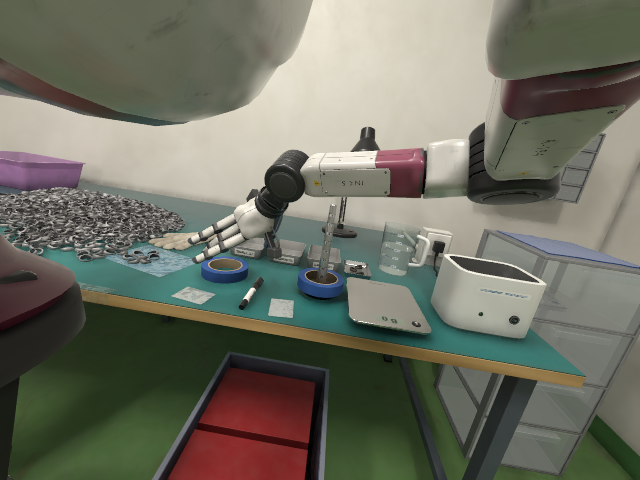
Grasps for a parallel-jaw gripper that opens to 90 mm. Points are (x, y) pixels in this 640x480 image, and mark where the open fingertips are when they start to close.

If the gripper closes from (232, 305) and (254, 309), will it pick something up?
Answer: No

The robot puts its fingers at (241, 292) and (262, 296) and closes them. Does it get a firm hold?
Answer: Yes

